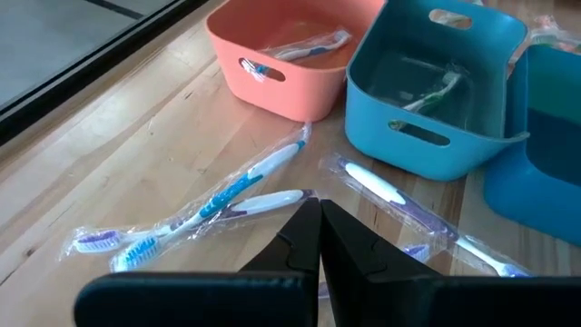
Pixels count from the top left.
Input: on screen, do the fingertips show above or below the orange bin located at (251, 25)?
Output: In the 2D image, the fingertips are below the orange bin located at (251, 25).
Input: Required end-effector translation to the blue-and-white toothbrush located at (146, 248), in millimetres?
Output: 119mm to the left, 77mm down and 87mm forward to get there.
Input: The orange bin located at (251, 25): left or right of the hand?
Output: Looks like left.
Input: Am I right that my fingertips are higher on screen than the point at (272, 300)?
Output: Yes.
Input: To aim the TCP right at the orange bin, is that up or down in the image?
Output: Up, as the camera sees it.
